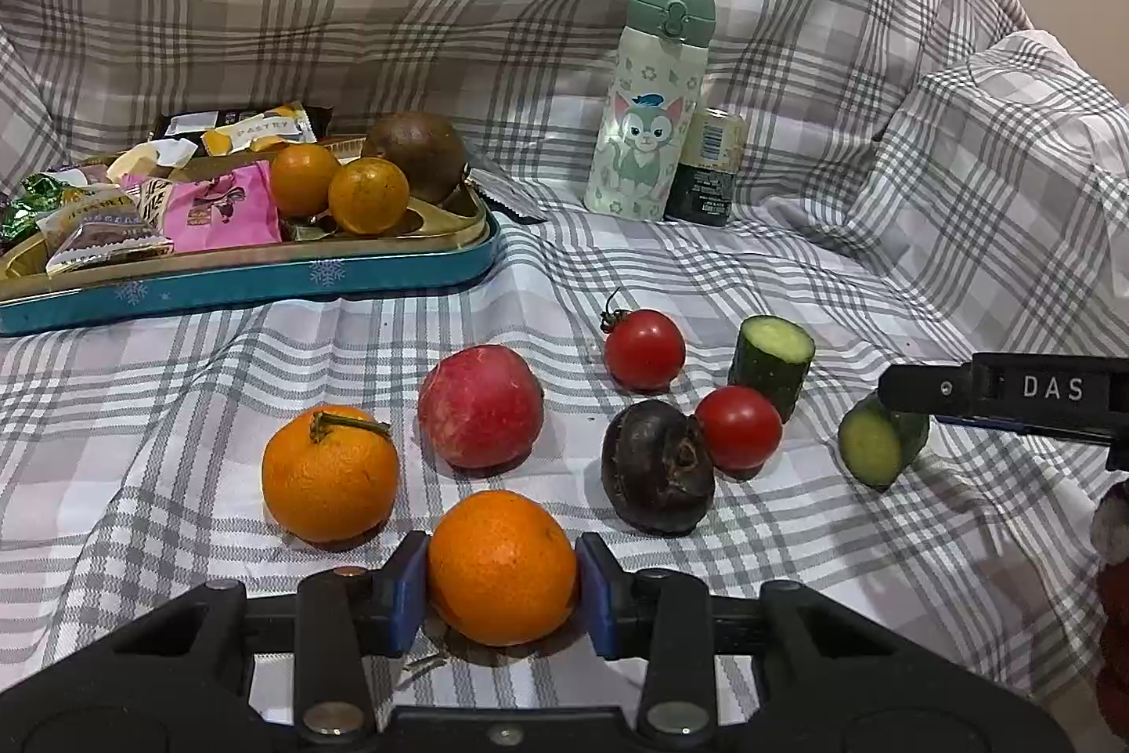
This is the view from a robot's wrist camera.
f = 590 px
* **the dark can @ x=700, y=197 vs the brown fruit @ x=417, y=140 farther:** the dark can
* **nearest to cam (the dark purple fruit @ x=657, y=465|the blue tin tray @ x=230, y=278):** the dark purple fruit
* **width (the red radish @ x=478, y=412):** 41 millimeters
